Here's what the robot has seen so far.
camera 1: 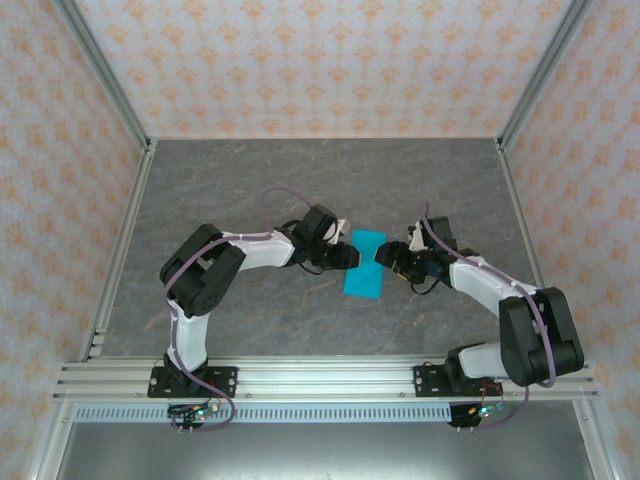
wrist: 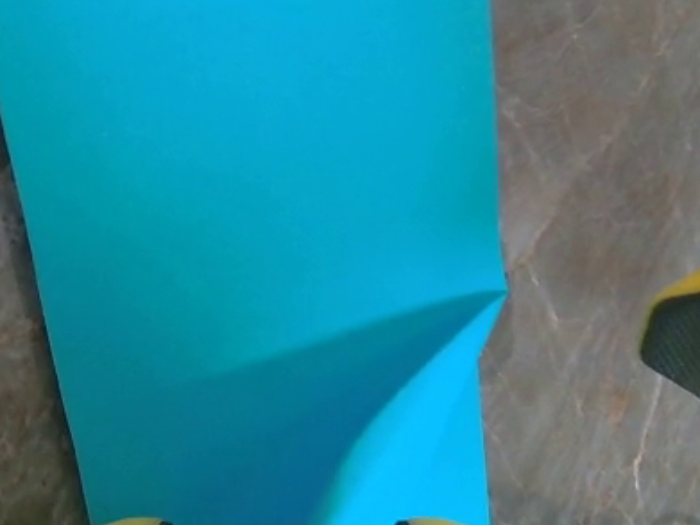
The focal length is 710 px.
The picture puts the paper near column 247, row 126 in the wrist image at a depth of 10.8 centimetres.
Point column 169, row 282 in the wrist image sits 10.0 centimetres from the camera.
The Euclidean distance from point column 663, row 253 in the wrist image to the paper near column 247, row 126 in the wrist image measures 17.0 centimetres.
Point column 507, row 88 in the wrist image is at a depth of 16.3 centimetres.
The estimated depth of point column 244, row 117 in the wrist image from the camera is 10.7 centimetres.
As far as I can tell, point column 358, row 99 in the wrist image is 12.6 centimetres from the camera.
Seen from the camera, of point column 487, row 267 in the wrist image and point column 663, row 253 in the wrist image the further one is point column 663, row 253 in the wrist image.
